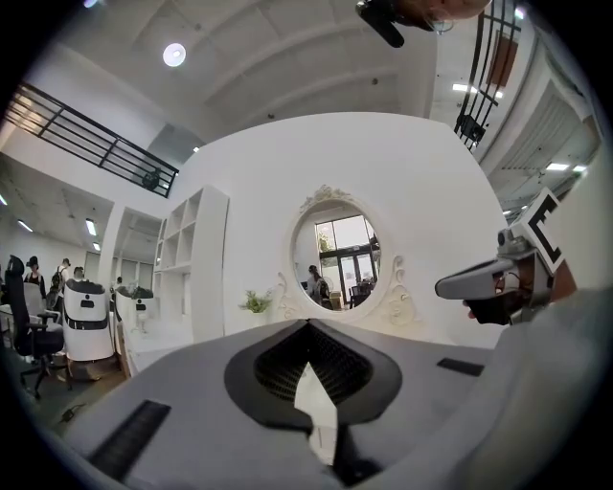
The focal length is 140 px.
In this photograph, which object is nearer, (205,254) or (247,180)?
(205,254)

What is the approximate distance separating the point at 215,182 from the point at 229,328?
4.909 feet

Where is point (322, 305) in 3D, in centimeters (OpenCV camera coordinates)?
(7.9, 30.7, 69.2)

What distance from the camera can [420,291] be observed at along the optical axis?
508 mm

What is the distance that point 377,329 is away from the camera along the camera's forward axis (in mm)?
538

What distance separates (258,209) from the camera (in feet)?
3.244

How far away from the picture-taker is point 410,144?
68.5 cm

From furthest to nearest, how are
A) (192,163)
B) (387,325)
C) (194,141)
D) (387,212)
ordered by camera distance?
(194,141) > (192,163) > (387,212) > (387,325)

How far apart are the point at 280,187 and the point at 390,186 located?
2.301 feet

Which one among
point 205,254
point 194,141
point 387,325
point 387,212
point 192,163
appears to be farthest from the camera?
point 194,141

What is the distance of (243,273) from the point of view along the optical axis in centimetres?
89.7

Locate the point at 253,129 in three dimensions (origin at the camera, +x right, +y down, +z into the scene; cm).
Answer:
(-66.2, -144.1, 144.9)

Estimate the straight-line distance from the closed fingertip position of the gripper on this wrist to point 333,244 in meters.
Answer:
0.658

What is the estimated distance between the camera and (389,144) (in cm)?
73.8

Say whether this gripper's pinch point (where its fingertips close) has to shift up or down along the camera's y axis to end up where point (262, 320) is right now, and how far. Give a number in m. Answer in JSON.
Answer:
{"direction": "down", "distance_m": 0.361}

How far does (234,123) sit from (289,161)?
4.408 metres

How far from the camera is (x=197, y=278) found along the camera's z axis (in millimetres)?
808

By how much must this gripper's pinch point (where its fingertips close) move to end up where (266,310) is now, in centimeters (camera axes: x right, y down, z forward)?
(-23.5, 32.0, 65.3)

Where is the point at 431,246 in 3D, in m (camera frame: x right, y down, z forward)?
(0.567, 0.006, 0.535)

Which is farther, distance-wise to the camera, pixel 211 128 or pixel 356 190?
pixel 211 128

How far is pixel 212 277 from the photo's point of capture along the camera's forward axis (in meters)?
0.907

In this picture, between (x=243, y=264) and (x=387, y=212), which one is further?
(x=243, y=264)

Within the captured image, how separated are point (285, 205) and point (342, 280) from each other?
0.571 metres

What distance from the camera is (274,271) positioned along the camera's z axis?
0.808 metres

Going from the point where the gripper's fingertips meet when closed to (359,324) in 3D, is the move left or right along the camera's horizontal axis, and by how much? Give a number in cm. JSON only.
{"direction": "right", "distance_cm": 22.8}

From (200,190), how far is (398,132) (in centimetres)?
156.1

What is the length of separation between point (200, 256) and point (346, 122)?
148.6cm
